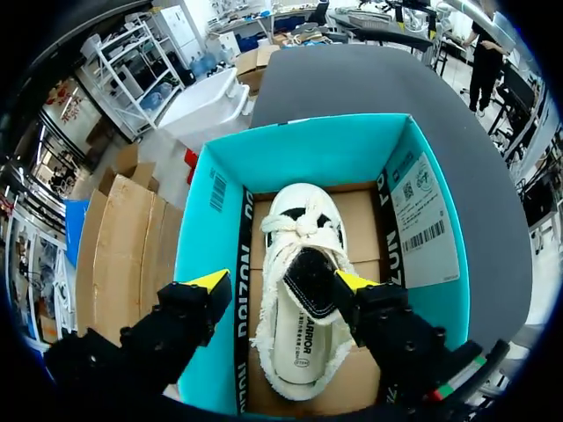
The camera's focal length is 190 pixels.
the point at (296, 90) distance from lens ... 43.1 cm
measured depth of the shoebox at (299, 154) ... 19.8 cm
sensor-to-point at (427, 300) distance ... 12.0 cm
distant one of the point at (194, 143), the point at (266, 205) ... the point at (194, 143)
